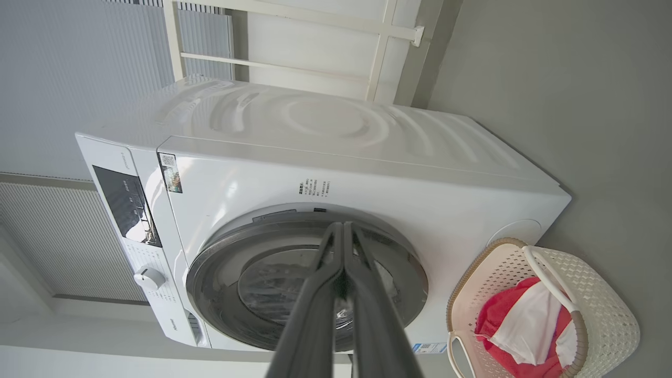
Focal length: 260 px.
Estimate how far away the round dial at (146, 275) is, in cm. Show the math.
Real size ≈ 5.6 cm
Edge pixels: (140, 268), (158, 288)
Size in the image = √((158 − 140)² + (288 − 268)²) = 27 px
Distance = focal length × real size / size in the image = 260 × 5.6 / 27 = 53.9 cm
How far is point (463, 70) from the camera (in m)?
0.839
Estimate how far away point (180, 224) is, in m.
0.448
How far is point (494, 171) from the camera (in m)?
0.470
